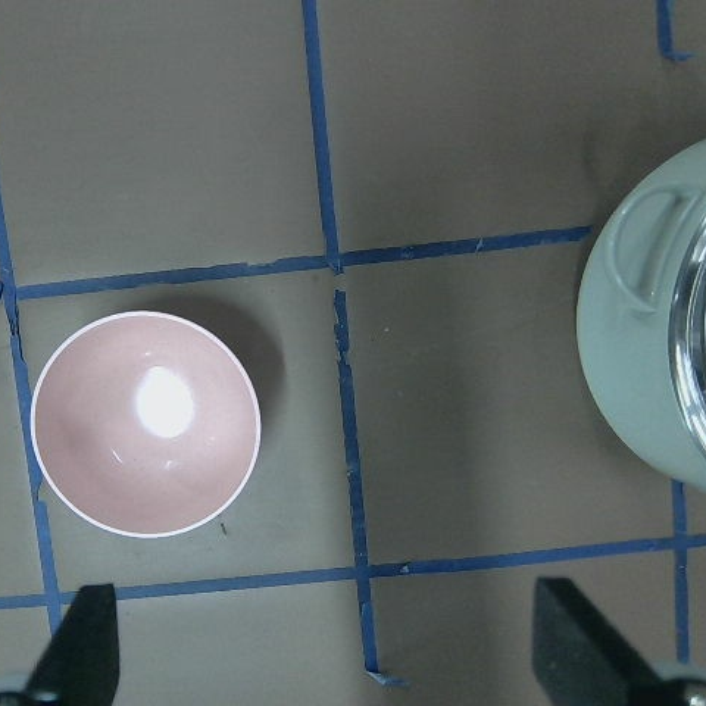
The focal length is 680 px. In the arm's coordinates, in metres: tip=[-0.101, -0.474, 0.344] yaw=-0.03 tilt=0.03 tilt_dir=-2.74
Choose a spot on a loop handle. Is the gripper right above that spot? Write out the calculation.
Loop handle: at (639, 250)
Going straight down, the gripper lands at: (296, 378)
Gap right in the picture ≈ 0.202 m
Gap up in the picture ≈ 0.088 m
Picture right, in the arm's axes = (cos(yaw), sin(yaw)) = (cos(-0.03), sin(-0.03)) = (1.000, -0.030)
Picture up, in the arm's axes = (-sin(yaw), cos(yaw)) = (0.030, 1.000)
Move = gap right × picture right + gap up × picture up = 0.202 × (1.000, -0.030) + 0.088 × (0.030, 1.000) = (0.205, 0.082) m
New position = tip + move = (-0.101, -0.474) + (0.205, 0.082) = (0.104, -0.392) m
Length of the move = √(0.205² + 0.082²) = 0.221 m
Lined up (within 0.02 m)? 0.221 ≥ 0.02, so no
